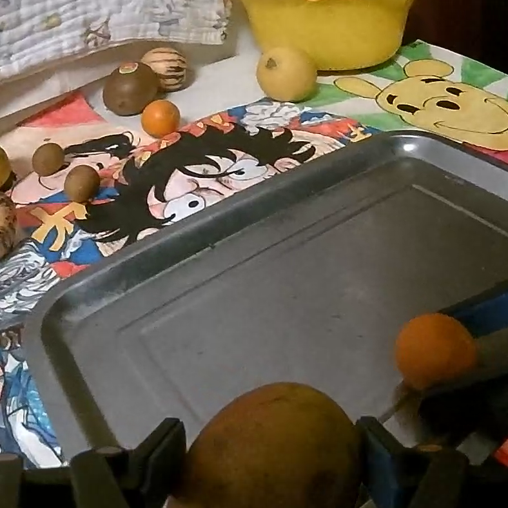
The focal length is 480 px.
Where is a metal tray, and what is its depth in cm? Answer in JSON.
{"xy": [302, 276], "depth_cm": 25.0}
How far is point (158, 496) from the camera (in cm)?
11.2
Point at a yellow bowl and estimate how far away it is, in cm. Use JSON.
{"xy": [345, 32], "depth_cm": 41.5}
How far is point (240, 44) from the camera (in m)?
0.54
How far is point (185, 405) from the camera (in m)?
0.20
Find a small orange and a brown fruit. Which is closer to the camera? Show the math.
Small orange: pixel (434, 349), depth ≈ 17.1 cm
Brown fruit: pixel (273, 472), depth ≈ 12.1 cm
Compare the depths: 12.1 < 17.1
Closer: brown fruit
